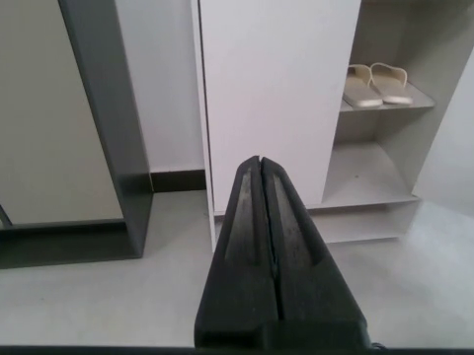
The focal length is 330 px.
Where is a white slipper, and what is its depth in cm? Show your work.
Position in the image: (389, 77)
Edge pixels: (371, 83), (406, 83)
Apparent size = 406 - 371 = 35 px
Actual size: about 6.6 cm
Distance = focal length * actual size / apparent size = 330 * 6.6 / 35 = 62.2 cm
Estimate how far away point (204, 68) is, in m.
0.46
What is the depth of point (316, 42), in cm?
45.0
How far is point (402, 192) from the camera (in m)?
0.67
